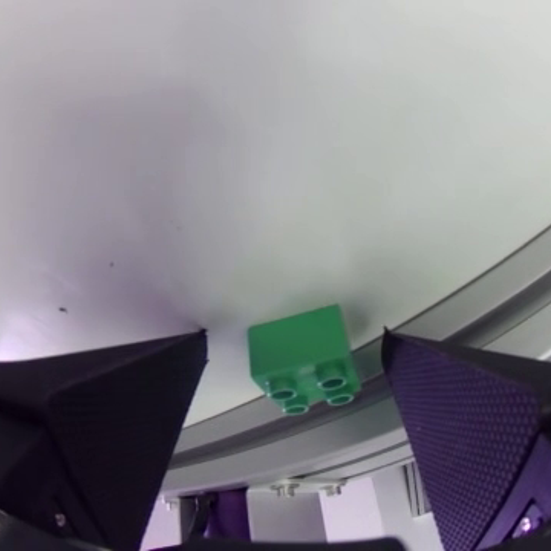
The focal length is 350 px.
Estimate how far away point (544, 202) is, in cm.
9.2
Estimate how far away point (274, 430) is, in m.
0.137
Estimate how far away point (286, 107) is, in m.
0.066
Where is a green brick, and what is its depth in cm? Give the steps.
Pixel: (302, 368)
Opposite edges: (251, 377), (349, 351)
Apparent size = √((349 - 251)² + (377 - 351)²) = 101 px
Actual size ≈ 3.1 cm
Distance from the camera = focal length · actual size / apparent size = 350 · 3.1 / 101 = 10.7 cm
